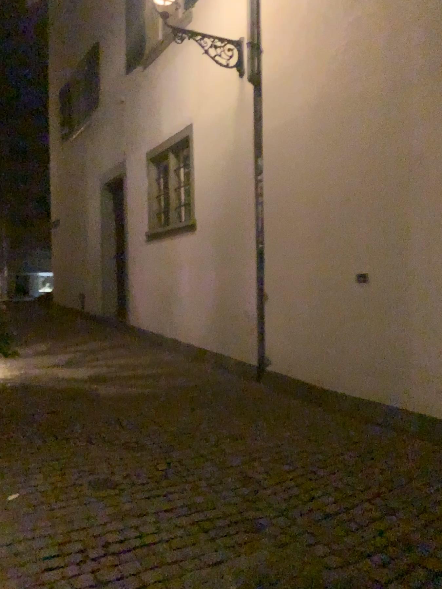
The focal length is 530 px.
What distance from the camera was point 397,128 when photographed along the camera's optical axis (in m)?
4.14

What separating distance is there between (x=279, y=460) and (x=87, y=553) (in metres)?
1.56

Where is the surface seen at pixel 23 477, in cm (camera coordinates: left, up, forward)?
(124, -115, 335)

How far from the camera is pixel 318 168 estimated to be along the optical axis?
16.2 ft

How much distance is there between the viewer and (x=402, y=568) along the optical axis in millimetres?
2484

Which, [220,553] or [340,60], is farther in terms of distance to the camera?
[340,60]

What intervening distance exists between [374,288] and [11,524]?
10.3ft

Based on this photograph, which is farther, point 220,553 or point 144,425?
point 144,425

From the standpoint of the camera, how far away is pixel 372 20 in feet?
14.2

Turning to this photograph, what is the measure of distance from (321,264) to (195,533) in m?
2.88

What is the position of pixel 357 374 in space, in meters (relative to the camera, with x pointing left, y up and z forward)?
(-1.19, -0.69, 4.60)

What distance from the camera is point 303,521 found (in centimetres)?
290

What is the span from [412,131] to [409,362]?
70.1 inches

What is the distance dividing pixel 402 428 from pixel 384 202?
1791mm

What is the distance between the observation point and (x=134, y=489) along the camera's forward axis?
3.23 metres

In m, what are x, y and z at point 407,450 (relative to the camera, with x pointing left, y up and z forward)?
(-1.30, -1.09, 3.72)

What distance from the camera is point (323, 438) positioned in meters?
4.04

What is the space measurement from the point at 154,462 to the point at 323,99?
138 inches

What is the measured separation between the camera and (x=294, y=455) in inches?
148

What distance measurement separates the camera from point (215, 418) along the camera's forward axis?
4592 millimetres
